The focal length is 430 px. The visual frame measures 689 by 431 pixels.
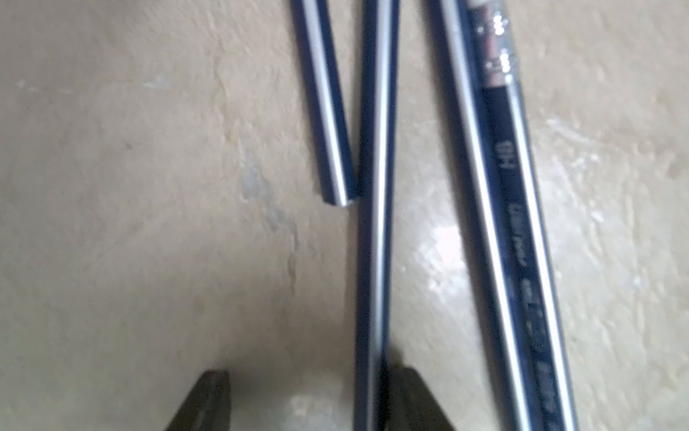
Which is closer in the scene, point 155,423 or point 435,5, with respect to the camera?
point 435,5

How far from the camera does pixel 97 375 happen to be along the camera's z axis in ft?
0.299

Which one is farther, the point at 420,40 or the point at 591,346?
the point at 591,346

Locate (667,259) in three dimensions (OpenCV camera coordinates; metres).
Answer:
(0.065, 0.007, 0.093)

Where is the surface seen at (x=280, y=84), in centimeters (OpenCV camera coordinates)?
(-1.2, -2.3, 7.7)

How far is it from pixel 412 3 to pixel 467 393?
0.075 m

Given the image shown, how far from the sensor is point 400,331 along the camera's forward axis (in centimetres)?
9.2

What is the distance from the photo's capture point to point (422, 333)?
0.093 metres

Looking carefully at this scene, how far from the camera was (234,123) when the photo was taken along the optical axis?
7.9 centimetres

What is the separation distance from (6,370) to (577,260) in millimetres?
119

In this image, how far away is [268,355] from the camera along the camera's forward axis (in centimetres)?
9.2

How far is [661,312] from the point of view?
3.80 inches

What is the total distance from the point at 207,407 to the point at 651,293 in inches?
3.59

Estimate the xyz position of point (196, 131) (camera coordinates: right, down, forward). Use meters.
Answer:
(-0.028, -0.015, 0.079)

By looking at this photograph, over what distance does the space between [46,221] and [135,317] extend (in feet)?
0.082

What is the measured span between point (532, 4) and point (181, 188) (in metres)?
0.074

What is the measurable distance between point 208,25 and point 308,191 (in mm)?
34

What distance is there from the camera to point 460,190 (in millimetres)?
85

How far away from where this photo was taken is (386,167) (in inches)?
3.19

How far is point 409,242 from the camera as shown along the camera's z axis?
0.087 m
